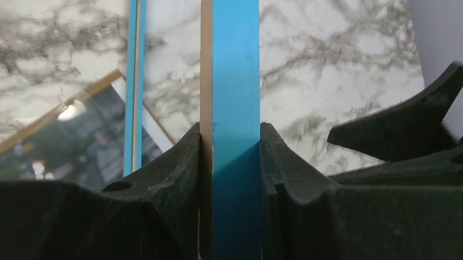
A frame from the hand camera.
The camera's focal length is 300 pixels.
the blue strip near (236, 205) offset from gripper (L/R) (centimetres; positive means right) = 0.2
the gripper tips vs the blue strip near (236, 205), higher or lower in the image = higher
